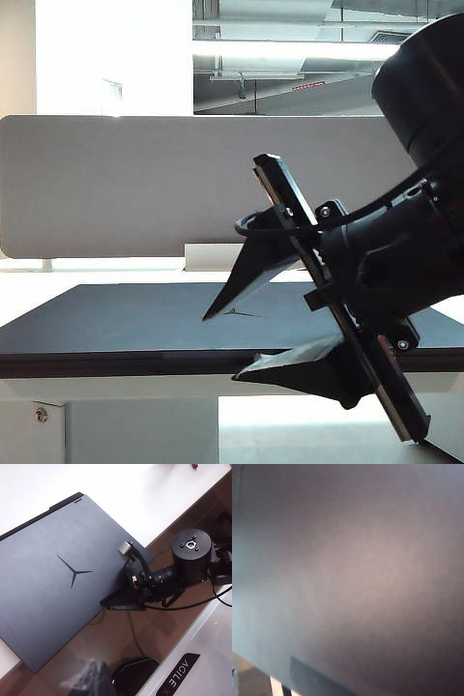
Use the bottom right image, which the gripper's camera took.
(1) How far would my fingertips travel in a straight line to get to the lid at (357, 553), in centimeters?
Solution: 6 cm
